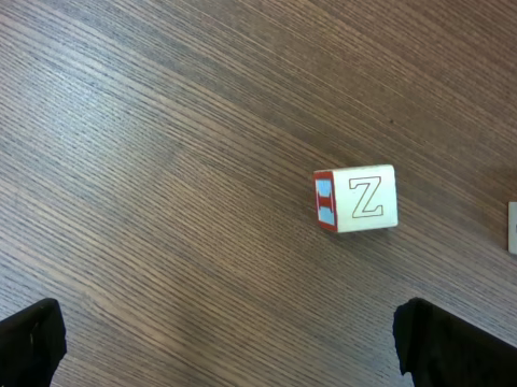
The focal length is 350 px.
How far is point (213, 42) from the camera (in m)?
0.186
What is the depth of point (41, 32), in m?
0.178
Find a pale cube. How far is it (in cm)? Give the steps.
Position in the image: (355, 189)
Edges: (317, 202), (395, 195)
Size in pixels = sqrt((395 - 317)^2 + (202 - 195)^2) = 78 px
Real size ≈ 3.7 cm
Depth = focal length * real size / size in pixels = 350 * 3.7 / 78 = 16.6 cm
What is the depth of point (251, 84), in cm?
18.8
